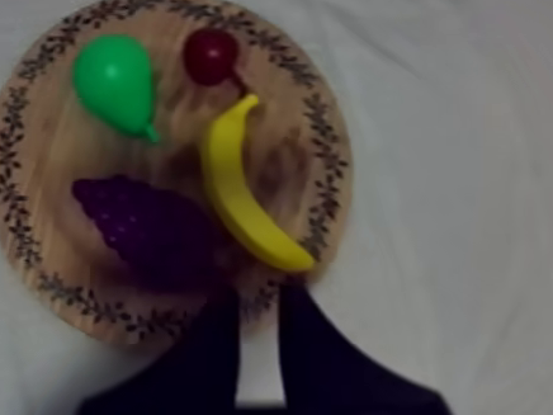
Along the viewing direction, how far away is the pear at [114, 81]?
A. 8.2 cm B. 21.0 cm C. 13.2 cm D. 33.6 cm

D. 33.6 cm

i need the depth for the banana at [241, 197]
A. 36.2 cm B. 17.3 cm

A. 36.2 cm

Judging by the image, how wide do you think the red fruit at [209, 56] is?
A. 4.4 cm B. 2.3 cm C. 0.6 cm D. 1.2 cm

A. 4.4 cm

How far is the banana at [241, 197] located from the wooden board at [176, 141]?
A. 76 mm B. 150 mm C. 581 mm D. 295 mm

A. 76 mm

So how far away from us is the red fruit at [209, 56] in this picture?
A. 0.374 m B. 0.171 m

A. 0.374 m

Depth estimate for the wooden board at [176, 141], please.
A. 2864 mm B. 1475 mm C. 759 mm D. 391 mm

D. 391 mm

